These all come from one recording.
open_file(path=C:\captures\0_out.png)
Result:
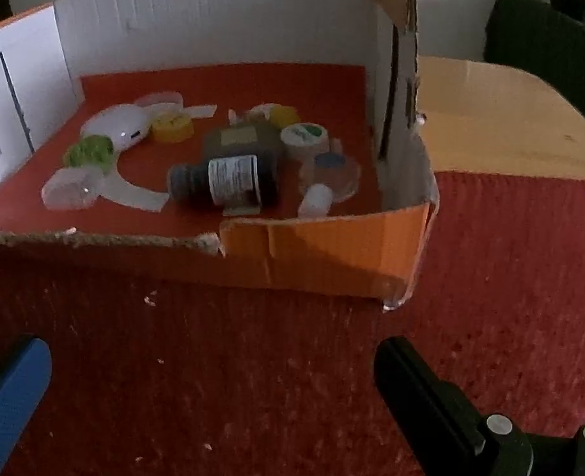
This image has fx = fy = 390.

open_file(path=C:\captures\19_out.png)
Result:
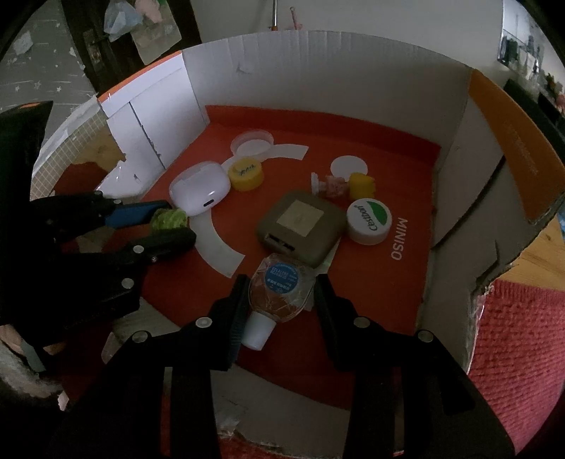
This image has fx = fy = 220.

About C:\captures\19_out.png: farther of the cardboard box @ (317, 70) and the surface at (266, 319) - the cardboard box @ (317, 70)
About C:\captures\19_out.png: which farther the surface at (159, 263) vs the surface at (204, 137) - the surface at (204, 137)
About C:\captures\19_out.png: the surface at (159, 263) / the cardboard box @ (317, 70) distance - 20.6 centimeters
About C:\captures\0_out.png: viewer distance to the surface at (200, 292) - 17.5 centimeters
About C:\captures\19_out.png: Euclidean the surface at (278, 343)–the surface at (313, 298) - 3.4 centimeters
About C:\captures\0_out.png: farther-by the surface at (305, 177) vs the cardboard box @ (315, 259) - 6.5 centimeters
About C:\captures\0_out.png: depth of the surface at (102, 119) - 24.6 centimeters
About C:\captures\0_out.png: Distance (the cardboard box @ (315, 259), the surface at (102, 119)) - 19.8 centimeters
